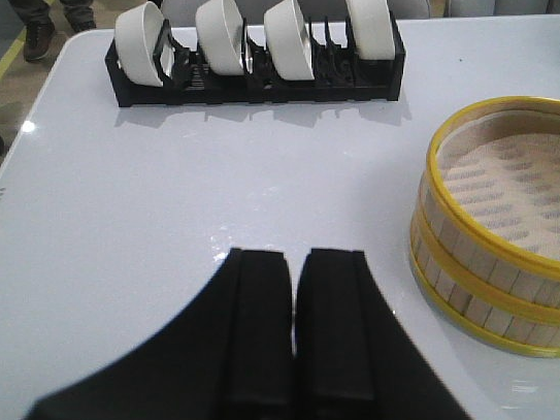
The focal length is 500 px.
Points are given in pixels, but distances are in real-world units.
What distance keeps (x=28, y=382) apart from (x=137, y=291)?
0.384 ft

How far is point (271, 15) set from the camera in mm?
657

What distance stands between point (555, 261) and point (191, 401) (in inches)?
14.57

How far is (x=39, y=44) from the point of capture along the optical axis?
2288mm

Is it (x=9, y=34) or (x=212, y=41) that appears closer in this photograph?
(x=212, y=41)

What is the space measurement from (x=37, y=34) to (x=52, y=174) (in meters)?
1.996

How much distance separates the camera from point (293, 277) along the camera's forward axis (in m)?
0.524

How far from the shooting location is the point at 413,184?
0.602 metres

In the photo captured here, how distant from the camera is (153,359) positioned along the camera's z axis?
0.074 m

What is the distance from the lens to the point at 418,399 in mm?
72

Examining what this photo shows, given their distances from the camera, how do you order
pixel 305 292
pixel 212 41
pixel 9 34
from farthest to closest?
pixel 9 34 > pixel 212 41 > pixel 305 292

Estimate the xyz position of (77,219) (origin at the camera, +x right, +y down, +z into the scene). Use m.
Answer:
(-0.229, 0.010, 0.586)

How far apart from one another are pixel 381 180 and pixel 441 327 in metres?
0.196

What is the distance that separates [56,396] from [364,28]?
642 millimetres

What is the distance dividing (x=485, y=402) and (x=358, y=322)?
0.405 meters

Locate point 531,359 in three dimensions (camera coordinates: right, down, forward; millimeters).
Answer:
(224, 132, 457)

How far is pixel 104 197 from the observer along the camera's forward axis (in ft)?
1.988

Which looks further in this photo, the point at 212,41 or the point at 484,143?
the point at 212,41

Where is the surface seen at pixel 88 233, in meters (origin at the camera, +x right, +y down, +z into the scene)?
(-0.211, 0.025, 0.570)

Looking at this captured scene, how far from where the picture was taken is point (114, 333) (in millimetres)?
491

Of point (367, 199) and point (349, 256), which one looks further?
point (367, 199)

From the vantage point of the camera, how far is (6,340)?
1.615 ft

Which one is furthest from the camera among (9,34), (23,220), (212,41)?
(9,34)
